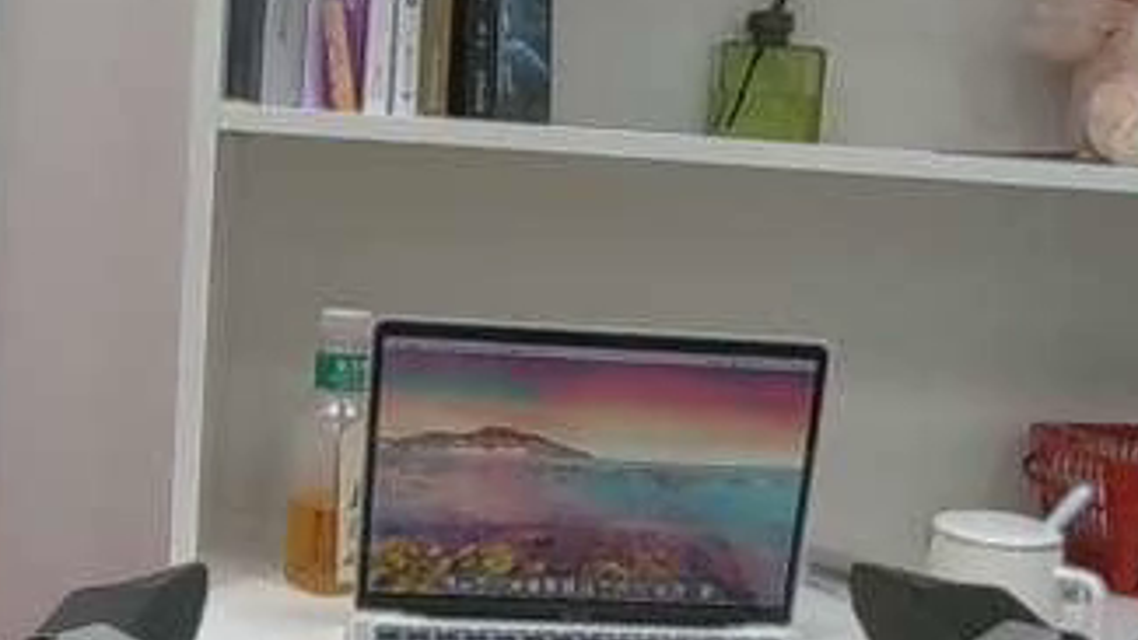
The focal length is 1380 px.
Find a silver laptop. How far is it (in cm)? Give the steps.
Position in the image: (583, 498)
Edges: (364, 513), (802, 520)
Apparent size = sqrt((802 - 364)^2 + (520 - 513)^2) = 438 px
Physical size ≈ 28.3 cm
Distance = focal length * physical size / apparent size = 1380 * 28.3 / 438 = 89.2 cm
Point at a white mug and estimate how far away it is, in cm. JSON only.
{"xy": [996, 550], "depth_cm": 85.3}
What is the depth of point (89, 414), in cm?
116.0
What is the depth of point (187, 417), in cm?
91.9
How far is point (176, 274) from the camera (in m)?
1.16
